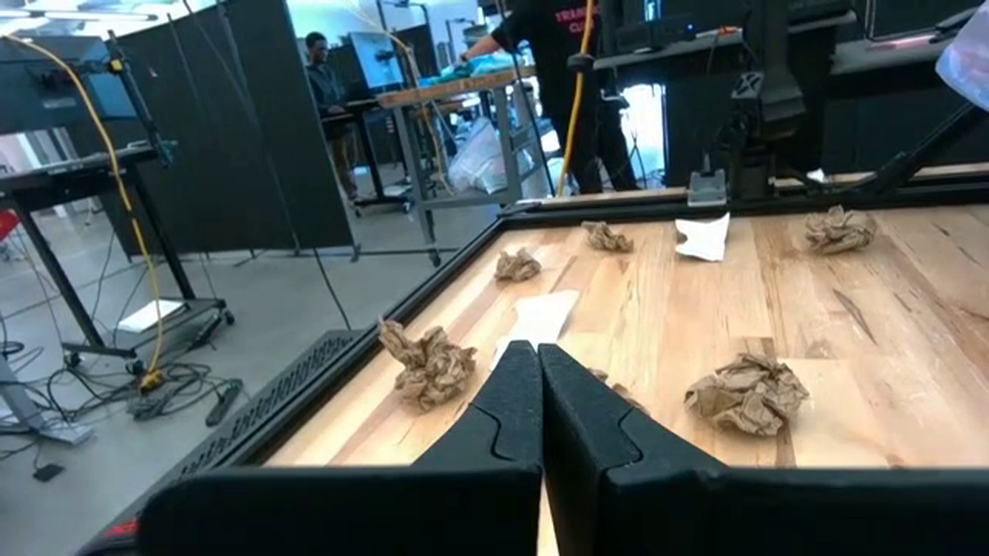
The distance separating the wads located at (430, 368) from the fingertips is 326 millimetres.
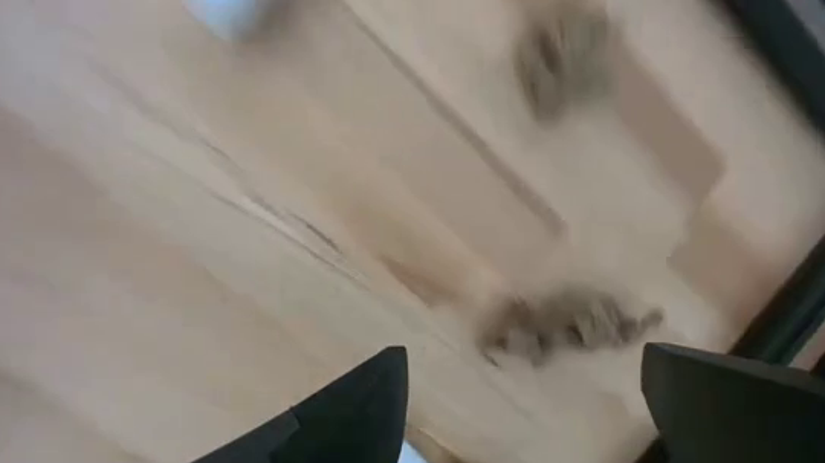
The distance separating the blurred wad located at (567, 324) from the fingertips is 160 millimetres.
